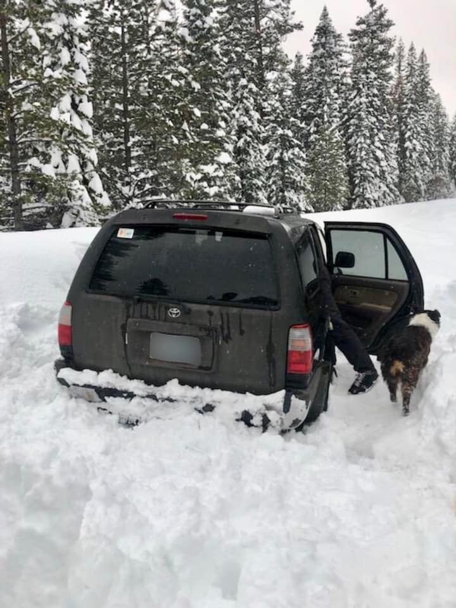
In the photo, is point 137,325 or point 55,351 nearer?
point 137,325

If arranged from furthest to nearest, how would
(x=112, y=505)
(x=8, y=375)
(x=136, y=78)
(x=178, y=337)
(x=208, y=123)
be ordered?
(x=208, y=123) → (x=136, y=78) → (x=8, y=375) → (x=178, y=337) → (x=112, y=505)

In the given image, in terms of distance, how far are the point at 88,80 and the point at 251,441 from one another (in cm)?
1946

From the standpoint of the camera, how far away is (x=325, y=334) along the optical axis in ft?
13.5

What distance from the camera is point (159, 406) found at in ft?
11.4

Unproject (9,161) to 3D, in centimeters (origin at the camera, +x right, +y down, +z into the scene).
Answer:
(-763, -496, 1619)

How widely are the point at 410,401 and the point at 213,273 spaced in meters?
2.45

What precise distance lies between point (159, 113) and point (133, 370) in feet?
59.4

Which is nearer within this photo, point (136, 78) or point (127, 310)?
point (127, 310)

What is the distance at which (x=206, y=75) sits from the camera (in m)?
23.2

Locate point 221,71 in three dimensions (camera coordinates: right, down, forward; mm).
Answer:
(-318, -12260, 24531)

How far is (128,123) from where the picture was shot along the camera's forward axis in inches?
802

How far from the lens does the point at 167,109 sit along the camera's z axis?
19641 millimetres

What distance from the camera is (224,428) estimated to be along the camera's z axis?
3.40 meters

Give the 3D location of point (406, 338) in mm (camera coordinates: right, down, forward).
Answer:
(1762, 341, 4590)

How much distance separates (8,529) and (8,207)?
14419 mm

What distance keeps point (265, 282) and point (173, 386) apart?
1019mm

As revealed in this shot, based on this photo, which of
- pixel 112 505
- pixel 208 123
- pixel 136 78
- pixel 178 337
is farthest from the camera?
pixel 208 123

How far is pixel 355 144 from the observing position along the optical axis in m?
40.4

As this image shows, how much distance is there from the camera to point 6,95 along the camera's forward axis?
1320 centimetres

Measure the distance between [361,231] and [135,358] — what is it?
10.5ft

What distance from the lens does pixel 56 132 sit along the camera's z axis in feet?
45.6
